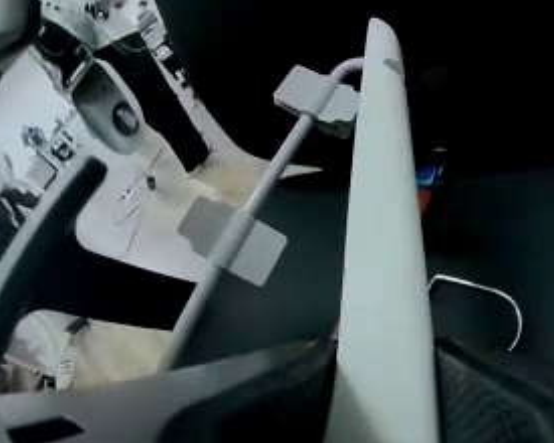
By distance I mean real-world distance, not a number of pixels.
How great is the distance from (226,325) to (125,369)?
124.0 centimetres

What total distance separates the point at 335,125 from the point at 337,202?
15.1 cm

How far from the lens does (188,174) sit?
1.89 m

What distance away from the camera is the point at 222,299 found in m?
0.32

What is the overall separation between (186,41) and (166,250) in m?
1.36

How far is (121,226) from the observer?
2.08 meters

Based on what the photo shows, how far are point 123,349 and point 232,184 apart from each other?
2.878ft

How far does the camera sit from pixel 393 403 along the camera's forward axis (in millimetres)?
82

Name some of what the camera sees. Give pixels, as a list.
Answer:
- thin clip hanger [266,180]
- white clothes hanger [379,292]
- wire hook [472,284]

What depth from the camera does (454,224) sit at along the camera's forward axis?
0.21m

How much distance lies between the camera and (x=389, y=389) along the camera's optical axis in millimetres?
85

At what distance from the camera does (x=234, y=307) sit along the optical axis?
0.30 m

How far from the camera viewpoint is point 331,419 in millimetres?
90

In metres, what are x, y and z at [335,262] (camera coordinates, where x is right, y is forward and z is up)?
(0.048, 0.257, -0.035)

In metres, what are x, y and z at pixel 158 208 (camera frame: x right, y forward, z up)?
(-0.699, 1.869, 0.069)

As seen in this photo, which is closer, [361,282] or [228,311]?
[361,282]
